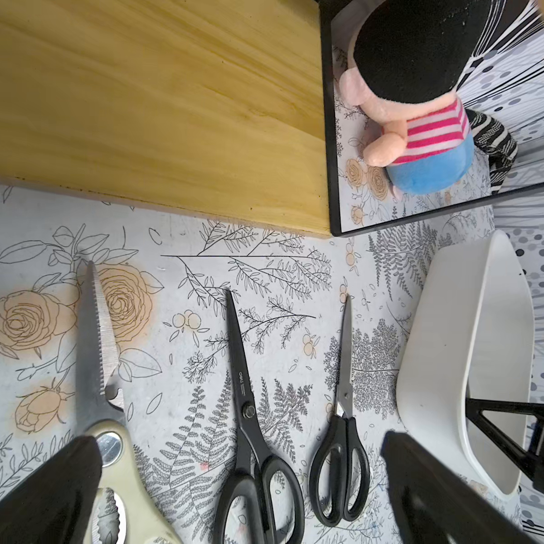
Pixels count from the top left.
State the gripper-frame displacement from the fingertips to the black scissors at 249,480. Tell me briefly.
9mm right, 110mm down and 56mm forward from the fingertips.
